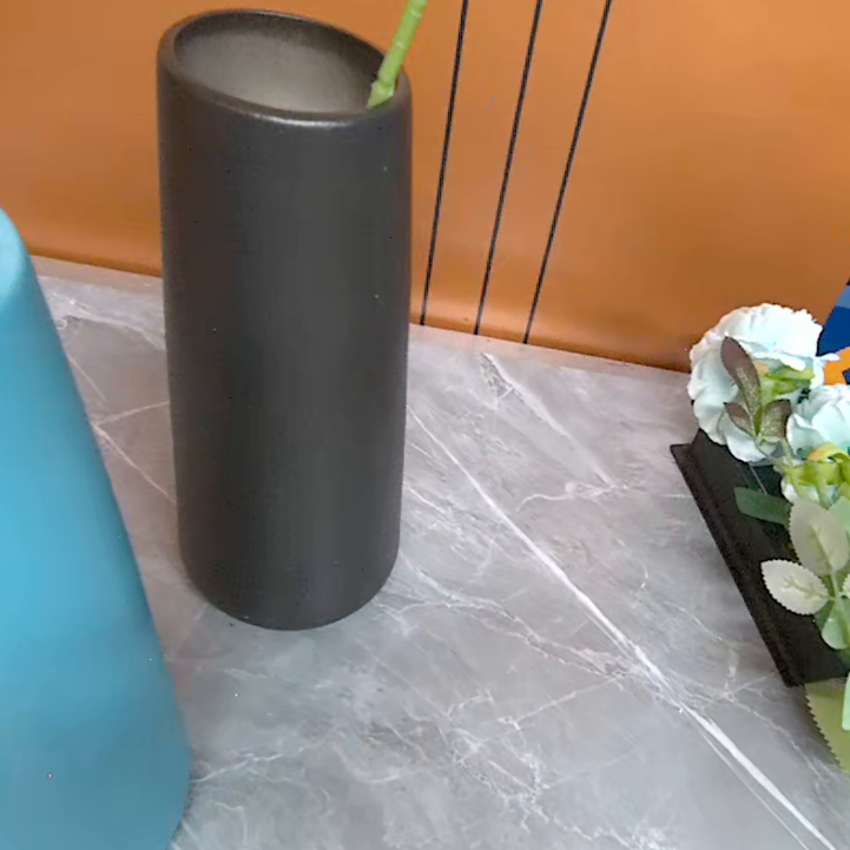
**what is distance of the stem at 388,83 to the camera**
22.2 centimetres.

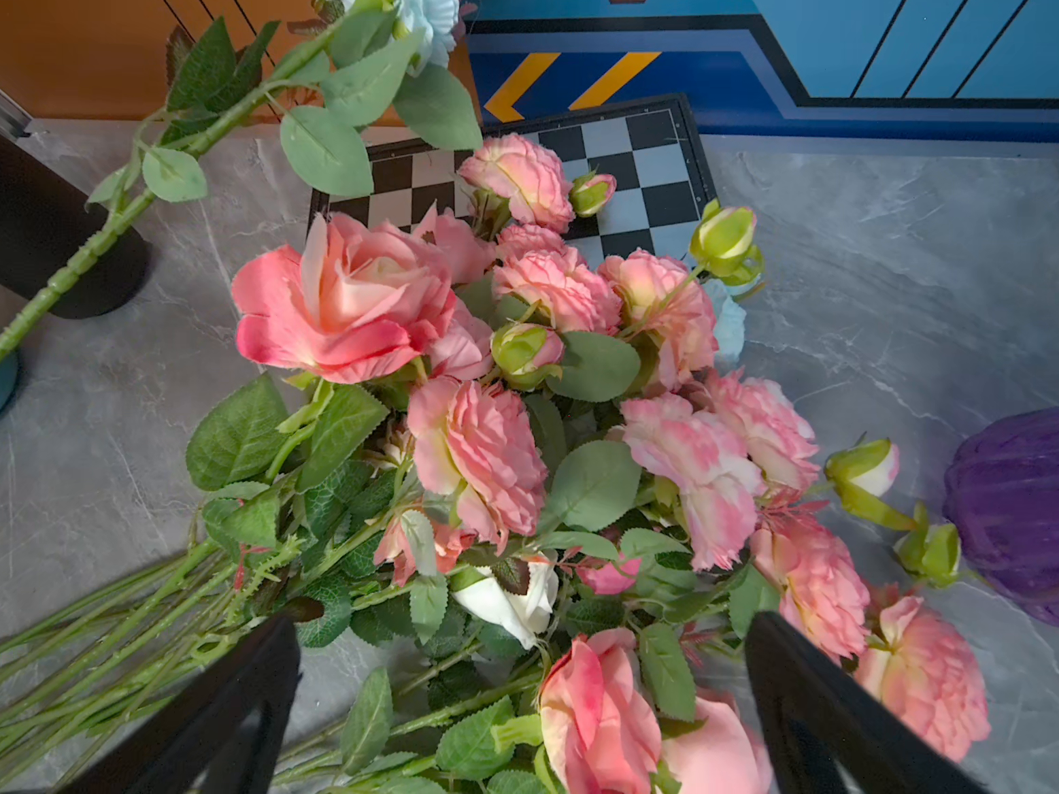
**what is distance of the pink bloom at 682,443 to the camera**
18.9 centimetres.

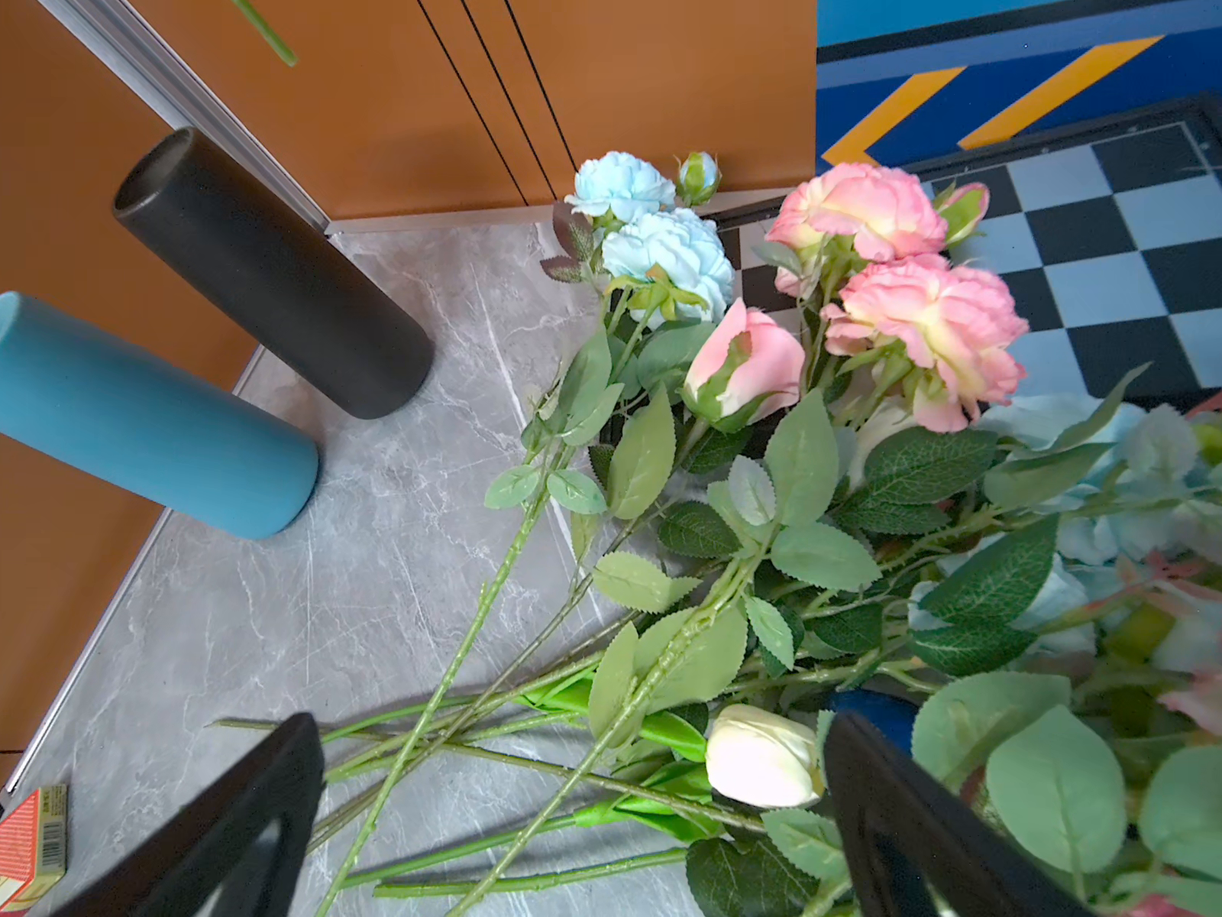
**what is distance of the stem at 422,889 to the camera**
28.2 centimetres.

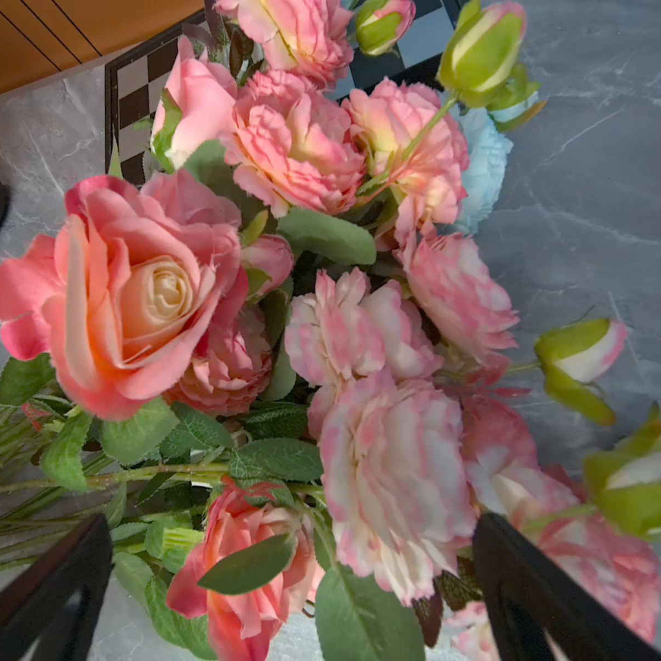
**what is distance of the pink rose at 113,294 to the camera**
10.9 centimetres.

